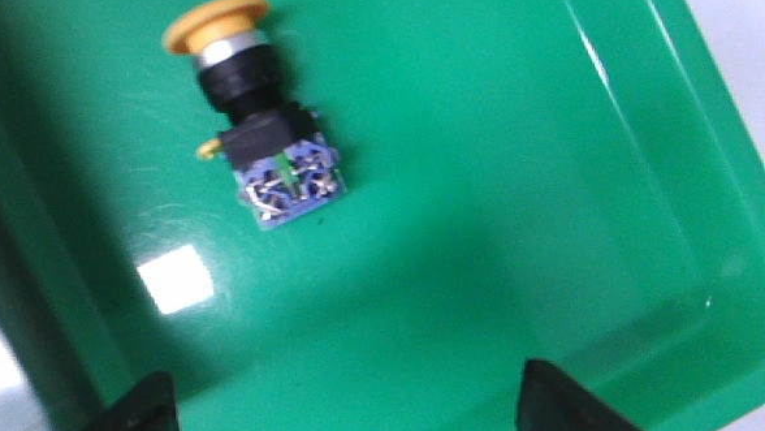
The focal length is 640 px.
Distance of the bright green plastic tray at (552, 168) from the gripper fingertips?
(A) 172 millimeters (B) 310 millimeters
Answer: (A) 172 millimeters
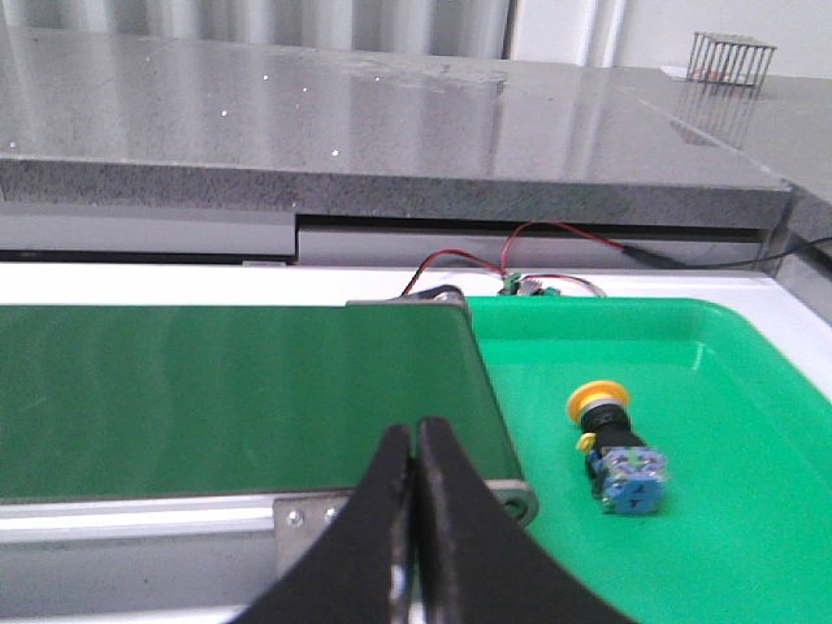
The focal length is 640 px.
Distance of the bright green plastic tray at (735, 549) from the gripper fingertips?
(A) 293 millimeters (B) 640 millimeters
Answer: (A) 293 millimeters
